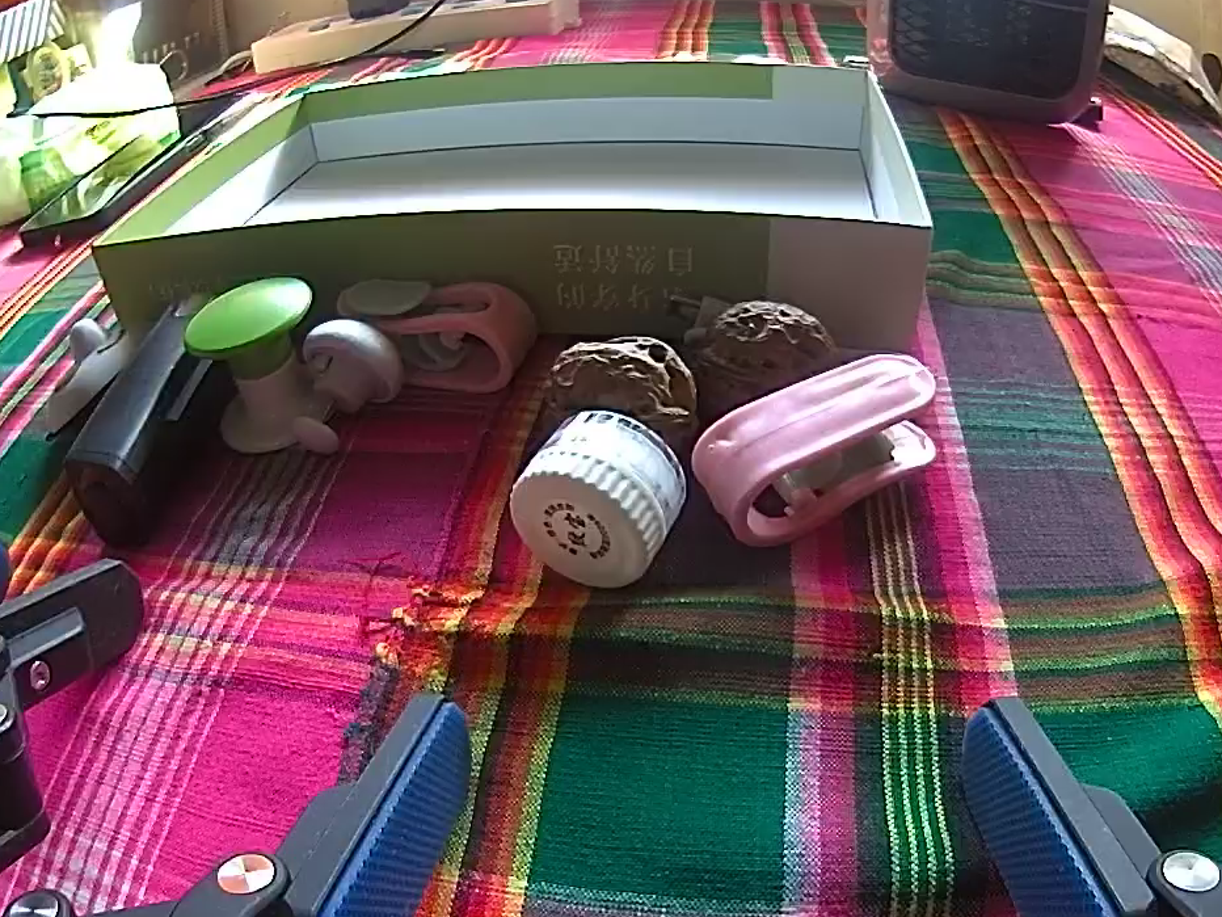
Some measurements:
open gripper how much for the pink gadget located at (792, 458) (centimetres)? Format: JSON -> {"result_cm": 2.5}
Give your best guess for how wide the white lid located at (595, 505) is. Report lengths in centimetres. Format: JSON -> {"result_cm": 2.5}
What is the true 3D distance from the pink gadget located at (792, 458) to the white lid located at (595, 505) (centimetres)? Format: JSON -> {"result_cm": 3.5}
